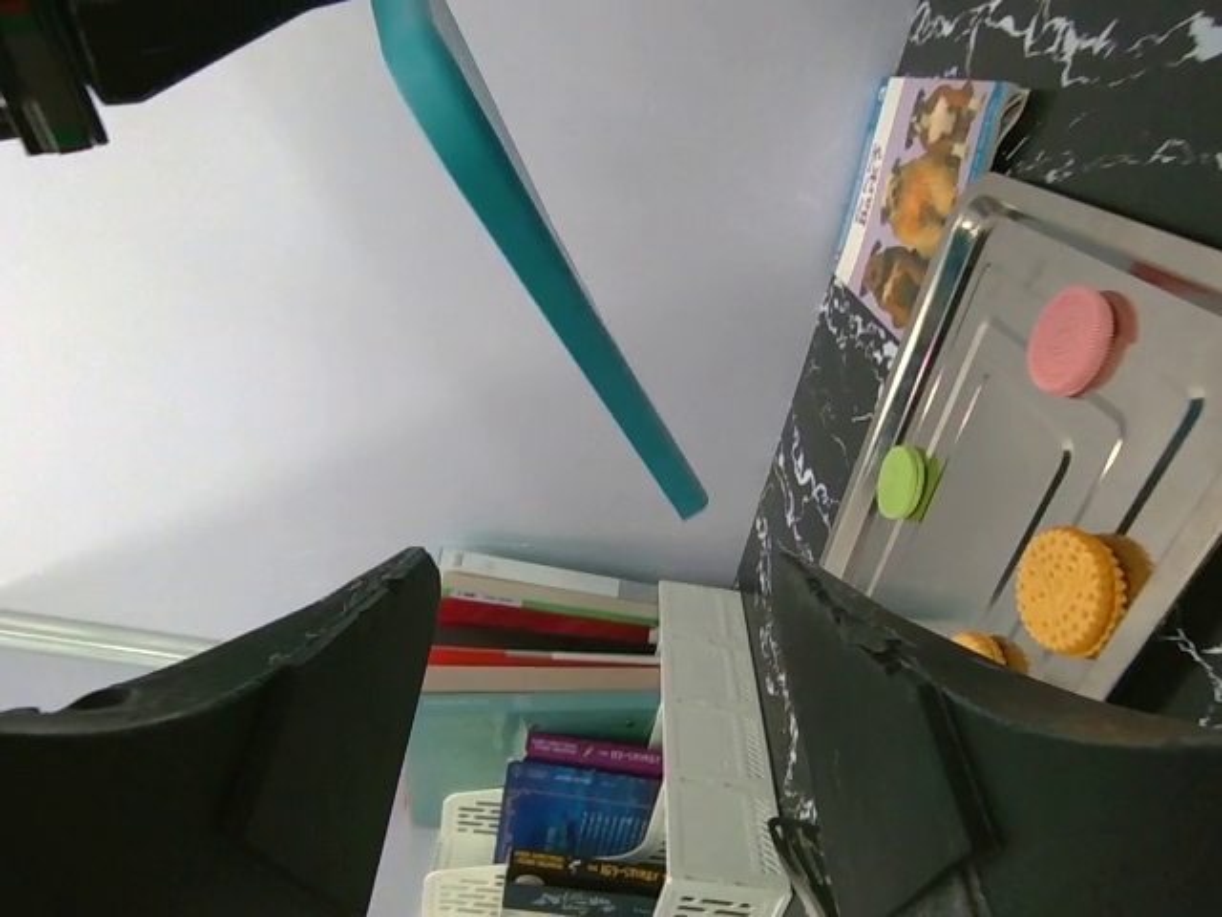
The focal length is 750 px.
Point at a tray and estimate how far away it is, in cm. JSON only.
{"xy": [1121, 459], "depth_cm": 27.5}
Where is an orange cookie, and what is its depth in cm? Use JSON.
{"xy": [1072, 581], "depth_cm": 27.3}
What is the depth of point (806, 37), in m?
0.57
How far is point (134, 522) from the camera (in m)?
0.79
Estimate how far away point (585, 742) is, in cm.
65.8
